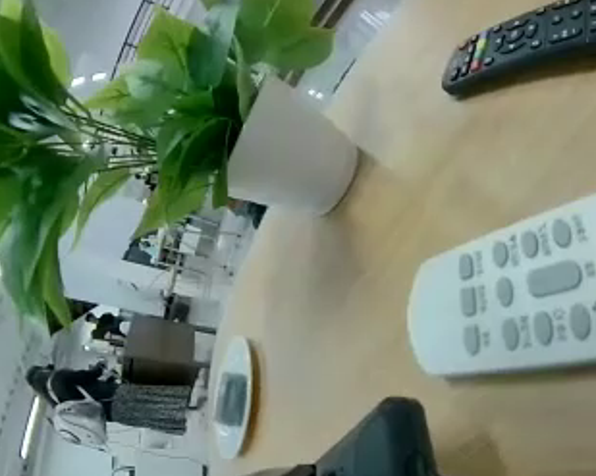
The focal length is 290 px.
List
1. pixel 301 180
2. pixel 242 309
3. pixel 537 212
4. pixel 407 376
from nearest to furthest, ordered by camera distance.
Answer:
pixel 537 212 → pixel 407 376 → pixel 301 180 → pixel 242 309

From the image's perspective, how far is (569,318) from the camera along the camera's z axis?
58mm

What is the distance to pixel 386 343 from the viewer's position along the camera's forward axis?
0.484 ft

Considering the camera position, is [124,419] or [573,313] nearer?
[573,313]

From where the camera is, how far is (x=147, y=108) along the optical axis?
0.662 feet

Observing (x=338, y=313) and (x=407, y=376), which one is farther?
(x=338, y=313)

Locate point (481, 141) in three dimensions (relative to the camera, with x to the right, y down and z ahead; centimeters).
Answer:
(9.5, -5.7, 14.2)

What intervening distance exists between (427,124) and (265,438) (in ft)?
0.967

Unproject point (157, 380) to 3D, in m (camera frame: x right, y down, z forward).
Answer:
(-1.191, 1.079, 2.122)

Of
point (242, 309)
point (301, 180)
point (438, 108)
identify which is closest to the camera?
point (438, 108)

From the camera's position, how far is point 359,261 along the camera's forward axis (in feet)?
0.656

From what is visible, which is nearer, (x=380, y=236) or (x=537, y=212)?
(x=537, y=212)

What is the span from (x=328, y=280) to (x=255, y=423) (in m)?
0.171

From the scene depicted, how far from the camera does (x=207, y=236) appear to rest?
4.105 metres

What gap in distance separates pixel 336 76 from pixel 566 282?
2251 millimetres

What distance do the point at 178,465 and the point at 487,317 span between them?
3.416m

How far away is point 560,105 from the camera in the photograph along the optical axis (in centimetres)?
10.5

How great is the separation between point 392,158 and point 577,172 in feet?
0.431

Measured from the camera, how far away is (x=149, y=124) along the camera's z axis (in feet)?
0.651

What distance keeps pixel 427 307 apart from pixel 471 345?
0.027m

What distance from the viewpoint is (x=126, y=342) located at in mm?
2058

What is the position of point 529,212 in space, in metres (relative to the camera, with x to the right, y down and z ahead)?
(0.096, -0.016, 0.103)

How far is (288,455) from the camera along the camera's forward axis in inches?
7.49
